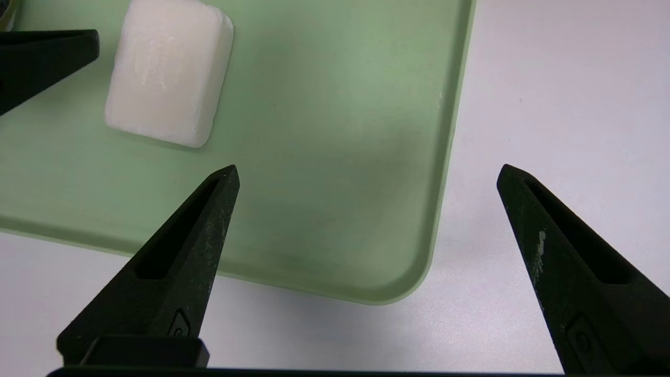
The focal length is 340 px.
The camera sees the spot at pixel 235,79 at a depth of 22.3 cm.
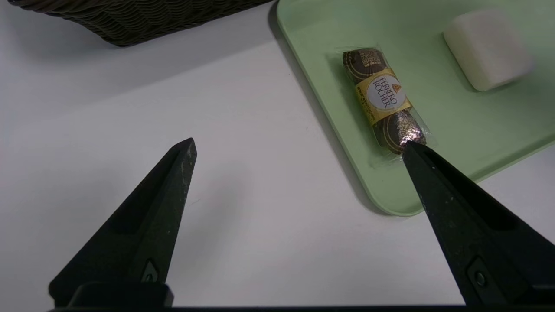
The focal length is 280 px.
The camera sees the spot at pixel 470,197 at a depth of 8.6 cm.
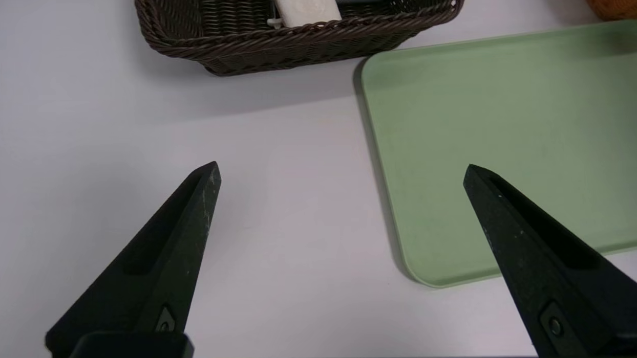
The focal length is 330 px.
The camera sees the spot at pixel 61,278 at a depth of 32.2 cm.
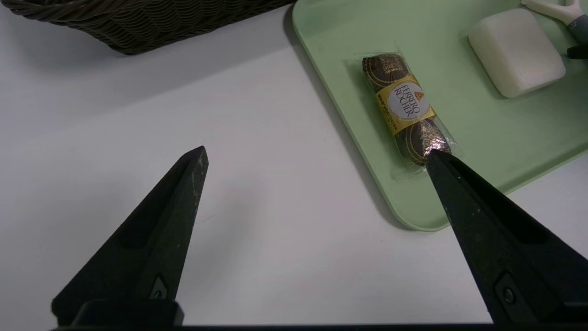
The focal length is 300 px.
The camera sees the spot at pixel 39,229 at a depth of 24.1 cm.
